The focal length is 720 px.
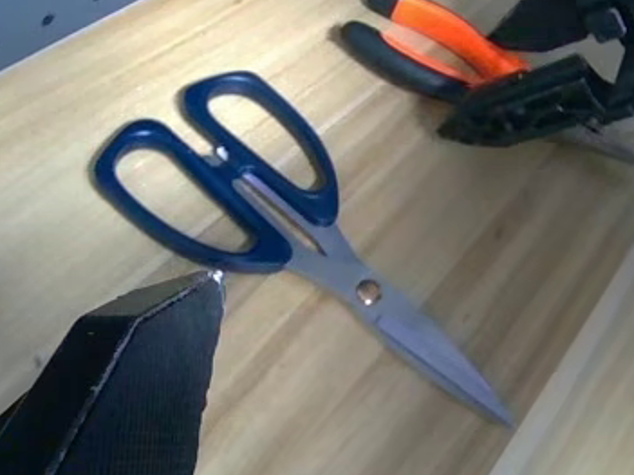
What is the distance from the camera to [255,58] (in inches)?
12.77

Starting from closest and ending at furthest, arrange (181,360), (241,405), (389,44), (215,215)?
(181,360) < (241,405) < (215,215) < (389,44)

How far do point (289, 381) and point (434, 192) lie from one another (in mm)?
107

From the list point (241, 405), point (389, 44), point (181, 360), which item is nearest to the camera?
point (181, 360)

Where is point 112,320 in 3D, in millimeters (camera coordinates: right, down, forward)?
(-22, 9, 80)

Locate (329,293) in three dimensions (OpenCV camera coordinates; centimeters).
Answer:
(0.5, 2.1, 27.1)

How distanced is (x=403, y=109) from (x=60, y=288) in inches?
6.53

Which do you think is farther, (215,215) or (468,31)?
(468,31)

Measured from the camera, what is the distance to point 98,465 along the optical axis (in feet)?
0.23

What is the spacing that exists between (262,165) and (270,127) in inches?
1.05

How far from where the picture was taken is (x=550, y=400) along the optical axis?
0.27 m

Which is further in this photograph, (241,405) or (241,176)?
(241,176)

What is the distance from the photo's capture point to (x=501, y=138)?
0.31 metres

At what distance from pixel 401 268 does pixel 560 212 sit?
8.6 cm

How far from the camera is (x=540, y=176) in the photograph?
322 mm

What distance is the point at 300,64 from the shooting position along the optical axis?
1.076 ft

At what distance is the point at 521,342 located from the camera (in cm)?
27.7

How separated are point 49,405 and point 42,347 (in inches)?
7.34

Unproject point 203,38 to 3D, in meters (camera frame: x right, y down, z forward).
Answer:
(-0.050, -0.089, 0.324)

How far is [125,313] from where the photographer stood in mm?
81

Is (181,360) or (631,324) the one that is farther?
(631,324)

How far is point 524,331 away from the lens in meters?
0.28

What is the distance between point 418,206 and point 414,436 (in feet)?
0.32
